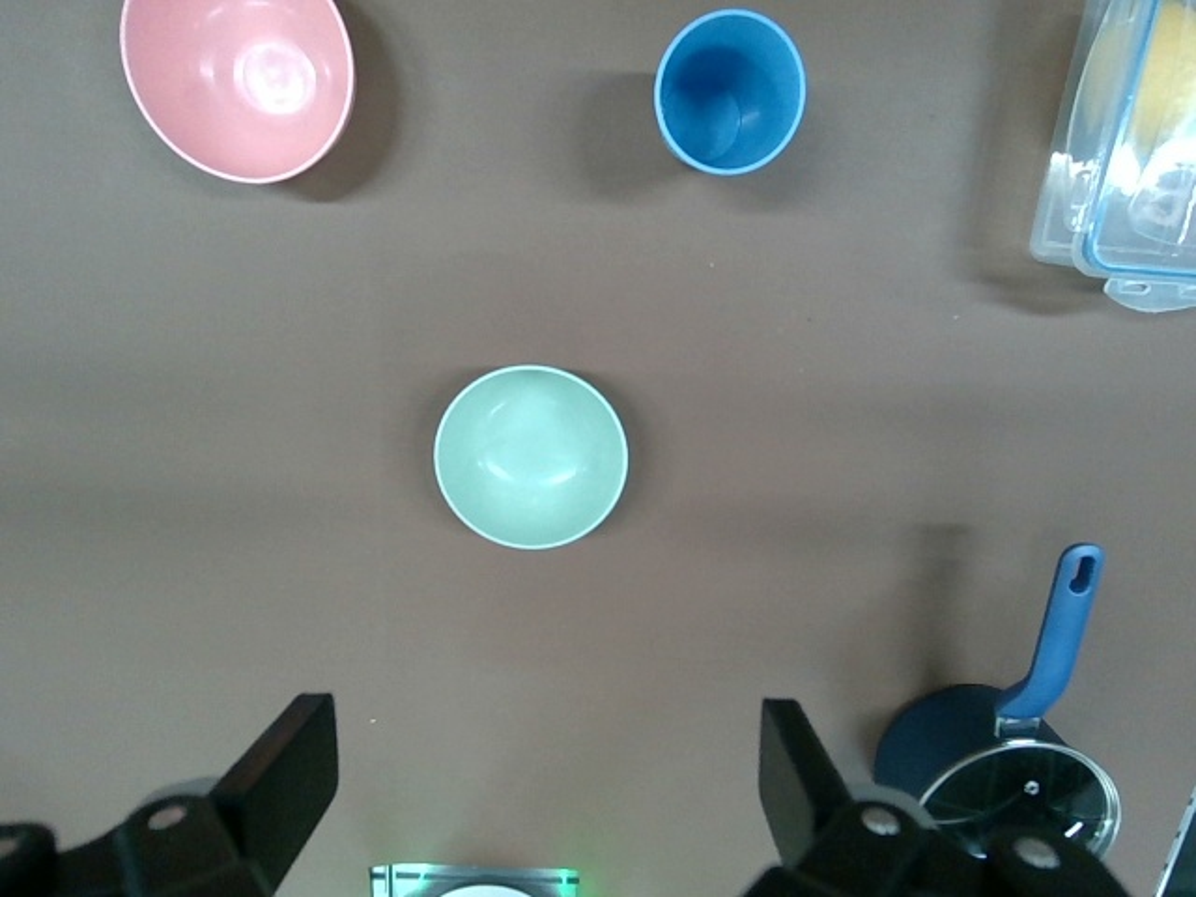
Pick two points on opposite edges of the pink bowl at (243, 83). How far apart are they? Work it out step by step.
Real size ≈ 13.1 cm
Edges: (131, 91), (352, 91)
Size in the image = 352 − 131 = 221 px
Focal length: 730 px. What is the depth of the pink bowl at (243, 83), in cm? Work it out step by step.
Depth = focal length × real size / size in the image = 730 × 13.1 / 221 = 43.3 cm
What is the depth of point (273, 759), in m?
0.122
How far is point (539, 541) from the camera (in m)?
0.533
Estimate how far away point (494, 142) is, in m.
0.494
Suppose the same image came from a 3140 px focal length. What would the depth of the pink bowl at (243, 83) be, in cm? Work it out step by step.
Depth = focal length × real size / size in the image = 3140 × 13.1 / 221 = 186.1 cm
